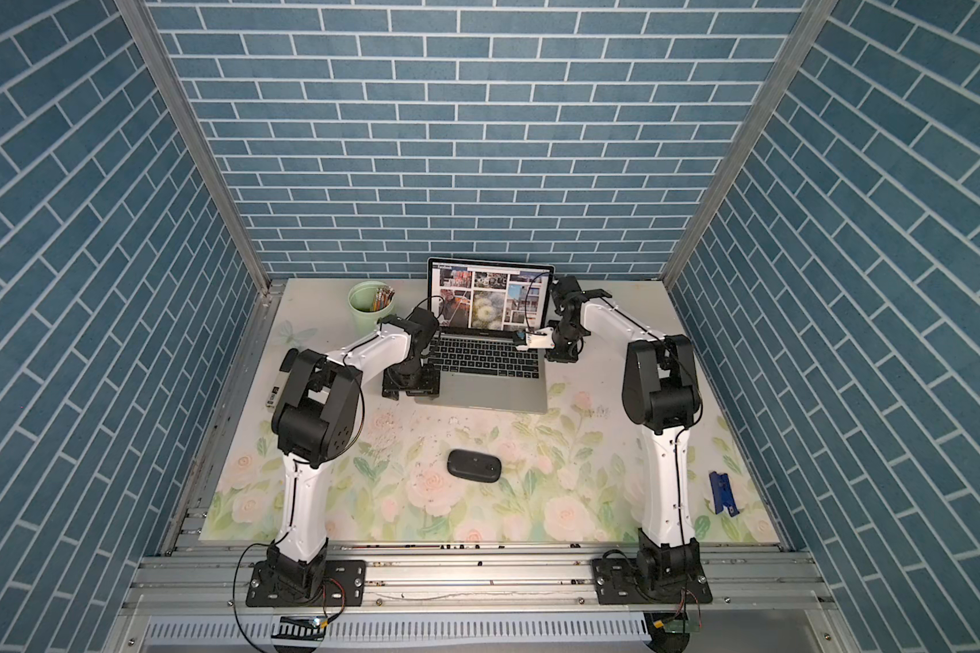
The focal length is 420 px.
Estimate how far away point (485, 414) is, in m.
0.97
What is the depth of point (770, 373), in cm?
87.1
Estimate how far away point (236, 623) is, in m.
0.71
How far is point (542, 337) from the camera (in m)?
0.97
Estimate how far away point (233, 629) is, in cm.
71.1
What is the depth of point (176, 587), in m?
0.95
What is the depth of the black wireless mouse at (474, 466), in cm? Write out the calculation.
Actual size ~ 11.2 cm
Endpoints: (447, 462), (501, 470)
Size in pixels = sqrt((501 - 447)**2 + (470 - 462)**2) = 55 px
Distance = focal length * actual size / size in pixels = 420 * 11.2 / 55 = 85.5 cm
